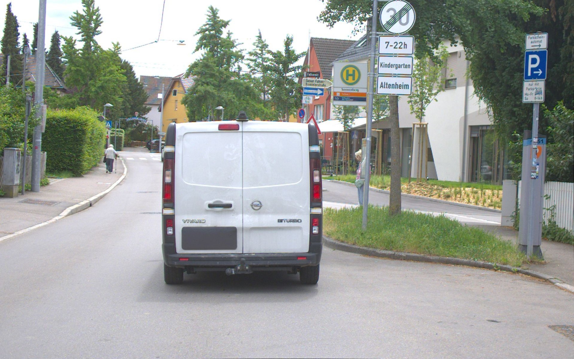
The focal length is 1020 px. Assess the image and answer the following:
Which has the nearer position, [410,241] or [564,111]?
[410,241]

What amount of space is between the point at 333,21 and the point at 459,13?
221 centimetres

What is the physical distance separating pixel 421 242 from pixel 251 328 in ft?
22.0

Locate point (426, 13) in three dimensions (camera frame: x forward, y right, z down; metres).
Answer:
(16.78, 2.32, -2.64)

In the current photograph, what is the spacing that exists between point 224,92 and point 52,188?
45.0 m

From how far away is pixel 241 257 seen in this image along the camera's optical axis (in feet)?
36.6

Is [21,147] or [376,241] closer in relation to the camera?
[376,241]

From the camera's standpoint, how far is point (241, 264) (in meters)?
11.0

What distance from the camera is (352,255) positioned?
52.8 ft

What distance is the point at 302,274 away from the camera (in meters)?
11.8

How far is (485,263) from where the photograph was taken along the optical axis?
47.9 feet

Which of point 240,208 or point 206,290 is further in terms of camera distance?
point 206,290

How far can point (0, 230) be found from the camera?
19.9 m

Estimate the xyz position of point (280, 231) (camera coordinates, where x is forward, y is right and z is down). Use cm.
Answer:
(1113, -5, 60)

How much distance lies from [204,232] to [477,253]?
539 cm

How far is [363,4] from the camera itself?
57.5 ft

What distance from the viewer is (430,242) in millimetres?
15548

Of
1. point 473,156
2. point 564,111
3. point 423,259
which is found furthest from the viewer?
point 473,156

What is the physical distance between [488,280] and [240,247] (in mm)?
3838

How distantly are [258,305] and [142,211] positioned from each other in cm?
1696

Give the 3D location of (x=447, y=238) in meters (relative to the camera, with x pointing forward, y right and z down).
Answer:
(15.95, 2.54, 0.97)

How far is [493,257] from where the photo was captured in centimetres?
1467

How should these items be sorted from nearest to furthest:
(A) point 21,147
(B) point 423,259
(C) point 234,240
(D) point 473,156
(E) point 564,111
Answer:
(C) point 234,240 < (B) point 423,259 < (E) point 564,111 < (A) point 21,147 < (D) point 473,156
